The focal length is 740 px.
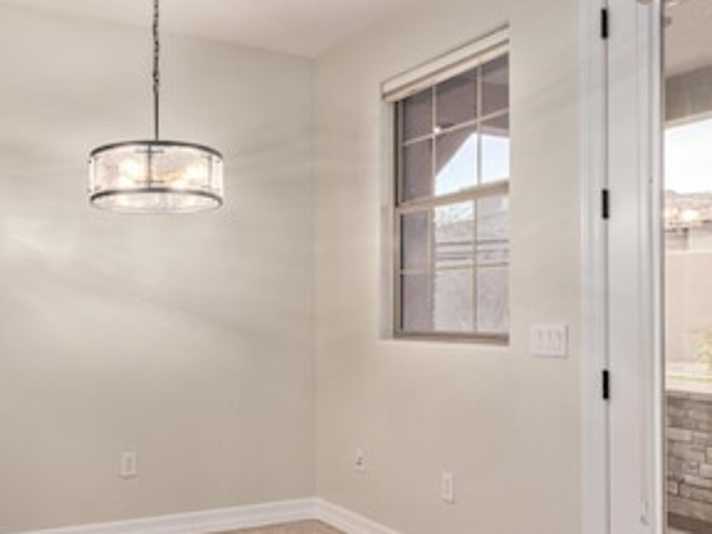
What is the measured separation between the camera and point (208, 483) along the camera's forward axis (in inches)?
164

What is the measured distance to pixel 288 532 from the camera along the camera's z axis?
13.7 ft

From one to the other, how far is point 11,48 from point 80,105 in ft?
1.44

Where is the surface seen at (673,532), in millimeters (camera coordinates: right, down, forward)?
(1046, 905, 2660)

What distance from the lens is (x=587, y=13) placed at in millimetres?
3043

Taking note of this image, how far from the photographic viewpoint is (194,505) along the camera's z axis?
410 cm

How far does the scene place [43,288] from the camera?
3685 mm

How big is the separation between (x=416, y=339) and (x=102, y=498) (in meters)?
1.89

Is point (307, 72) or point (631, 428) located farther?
point (307, 72)

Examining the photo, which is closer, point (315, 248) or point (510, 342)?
point (510, 342)

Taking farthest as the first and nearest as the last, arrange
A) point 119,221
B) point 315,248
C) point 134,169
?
point 315,248 → point 119,221 → point 134,169

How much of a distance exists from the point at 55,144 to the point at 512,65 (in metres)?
2.28

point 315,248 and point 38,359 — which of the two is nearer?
point 38,359

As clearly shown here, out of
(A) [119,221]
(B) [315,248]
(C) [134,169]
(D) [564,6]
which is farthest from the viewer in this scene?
(B) [315,248]

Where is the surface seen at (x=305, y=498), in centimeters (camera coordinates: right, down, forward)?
(-33, 144, 452)

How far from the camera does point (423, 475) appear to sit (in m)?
3.74

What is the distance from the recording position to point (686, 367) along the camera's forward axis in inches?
105

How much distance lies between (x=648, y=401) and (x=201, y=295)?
7.93ft

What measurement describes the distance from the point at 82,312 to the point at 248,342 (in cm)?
102

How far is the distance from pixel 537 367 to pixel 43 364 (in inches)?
94.7

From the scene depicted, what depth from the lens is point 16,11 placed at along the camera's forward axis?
371cm

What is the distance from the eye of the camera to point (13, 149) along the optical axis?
3652 millimetres

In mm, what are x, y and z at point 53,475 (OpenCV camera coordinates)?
(-1594, 1100, 3648)
